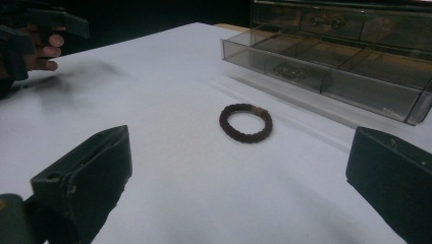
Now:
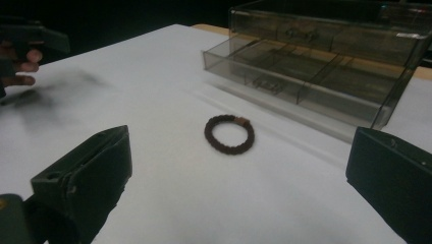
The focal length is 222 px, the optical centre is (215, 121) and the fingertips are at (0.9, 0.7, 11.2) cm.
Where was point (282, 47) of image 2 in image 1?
[306, 40]
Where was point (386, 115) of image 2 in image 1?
[426, 104]
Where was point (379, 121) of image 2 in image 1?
[416, 111]
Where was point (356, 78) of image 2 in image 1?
[387, 71]
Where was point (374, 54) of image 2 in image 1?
[411, 42]
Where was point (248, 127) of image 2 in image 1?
[266, 117]
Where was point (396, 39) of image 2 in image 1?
out of view
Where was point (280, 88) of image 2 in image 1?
[303, 76]
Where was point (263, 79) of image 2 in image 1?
[285, 67]
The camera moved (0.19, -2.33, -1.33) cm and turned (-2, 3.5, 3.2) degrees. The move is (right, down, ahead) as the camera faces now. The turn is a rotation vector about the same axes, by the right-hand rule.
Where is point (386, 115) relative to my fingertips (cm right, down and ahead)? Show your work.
Match in image 1: (426, 104)
Lens distortion: small
Without the rotation = (426, 104) rotated by (2, -3.5, -3.2) degrees = (401, 86)
Parallax in y = 86 - 115 = -29 px
Pixels from centre = 86 - 121 = -35 px
Depth = (focal length * move down - pixels from centre * move ahead) / parallax = (222 * (-2.33) - (-35) * (-1.33)) / (-29) = (-517.26 - 46.55) / (-29) = -563.81 / (-29) = 19.4 cm
Right of the camera: about 15.1 cm
Down from the camera: about -0.6 cm
From the fingertips = (right, down, depth) - fingertips = (15.1, -0.6, 19.4) - (0.9, 0.7, 11.2) = (14.2, -1.3, 8.2) cm
Between the fingers? no
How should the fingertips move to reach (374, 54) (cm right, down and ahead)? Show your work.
Match in image 1: (411, 42)
Lens distortion: small
Without the rotation = (411, 42) rotated by (2, -3.5, -3.2) degrees = (386, 27)
Parallax in y = 27 - 54 = -27 px
Pixels from centre = 27 - 121 = -94 px
Depth = (focal length * move down - pixels from centre * move ahead) / parallax = (222 * (-2.33) - (-94) * (-1.33)) / (-27) = (-517.26 - 125.02) / (-27) = -642.28 / (-27) = 23.8 cm
Right of the camera: about 17.2 cm
Down from the camera: about -7.3 cm
From the fingertips = (right, down, depth) - fingertips = (17.2, -7.3, 23.8) - (0.9, 0.7, 11.2) = (16.3, -8.0, 12.6) cm
Between the fingers? no
